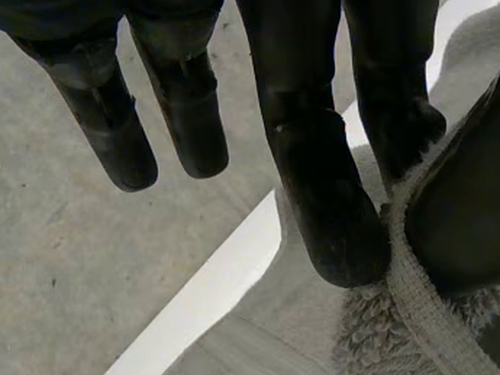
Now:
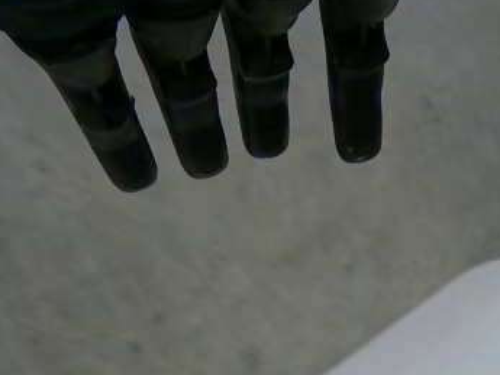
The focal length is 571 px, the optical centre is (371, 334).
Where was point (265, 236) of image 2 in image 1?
out of view
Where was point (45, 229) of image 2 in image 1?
out of view
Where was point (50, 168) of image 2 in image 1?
out of view
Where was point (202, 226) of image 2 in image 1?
out of view
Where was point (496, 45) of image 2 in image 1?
out of view
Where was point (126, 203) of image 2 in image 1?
out of view
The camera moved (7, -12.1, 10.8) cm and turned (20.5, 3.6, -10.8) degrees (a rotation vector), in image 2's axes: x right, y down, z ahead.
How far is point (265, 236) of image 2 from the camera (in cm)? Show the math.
In image 1: out of view, so can't triangulate
Estimated depth: about 72.2 cm
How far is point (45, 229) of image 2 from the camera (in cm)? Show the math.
In image 1: out of view, so can't triangulate
Estimated depth: about 56.3 cm
